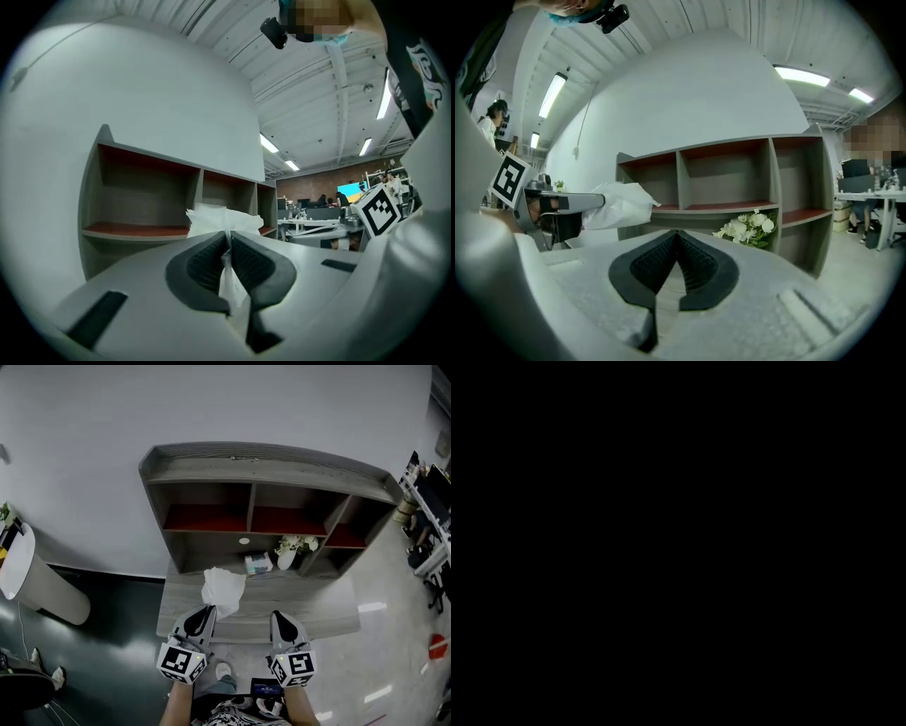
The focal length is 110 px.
For the spot at pixel x=229, y=93 and the spot at pixel x=212, y=161, how much farther from the camera is the first? 0.231 m
is the spot at pixel x=223, y=191 behind the spot at pixel x=264, y=111 depth-wise no
What's the depth to the spot at pixel x=285, y=222? 2.264 m
Between the spot at pixel x=171, y=163 and the spot at pixel x=189, y=104, which is at greater depth? the spot at pixel x=189, y=104
What's the as-the-crow-flies distance from the spot at pixel x=223, y=191 to the spot at pixel x=212, y=161? 0.160 m
